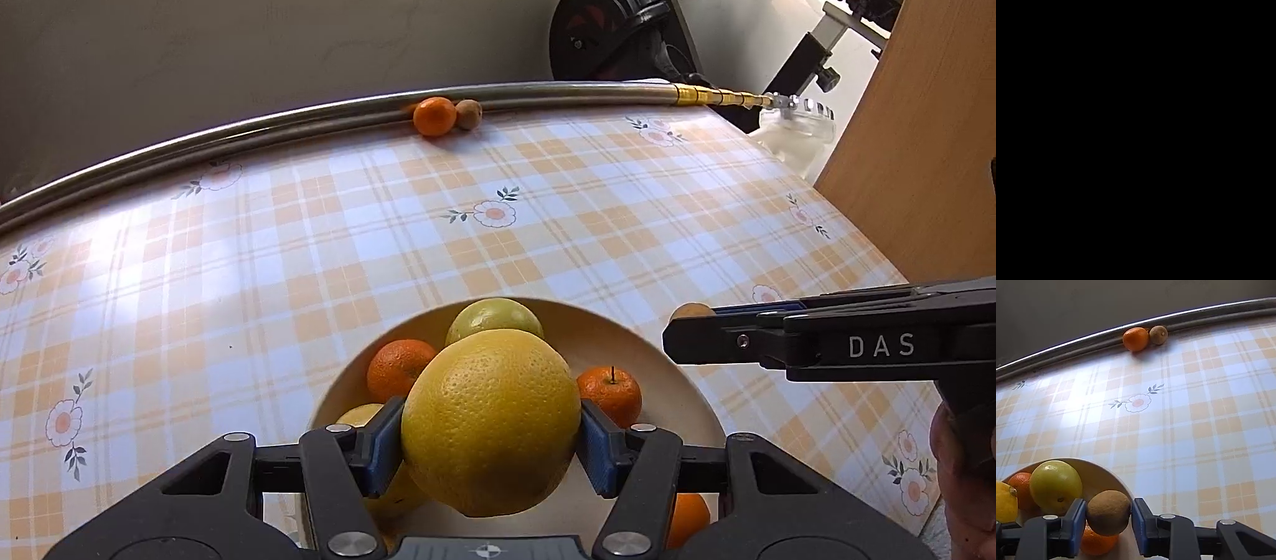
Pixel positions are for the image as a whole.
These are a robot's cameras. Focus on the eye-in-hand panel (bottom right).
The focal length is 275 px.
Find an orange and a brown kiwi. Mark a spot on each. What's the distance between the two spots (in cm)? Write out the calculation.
Orange: pixel (1097, 542), depth: about 19.3 cm
Brown kiwi: pixel (1109, 512), depth: about 13.3 cm
Gap across the image: about 4.1 cm
Depth gap = 19.3 - 13.3 = 6.0 cm
Distance = sqrt(gap across the image^2 + depth gap^2) = sqrt(4.1^2 + 6.0^2) = 7.3 cm
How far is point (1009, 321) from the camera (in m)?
1.464
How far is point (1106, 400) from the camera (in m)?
0.344
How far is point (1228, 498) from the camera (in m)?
0.203
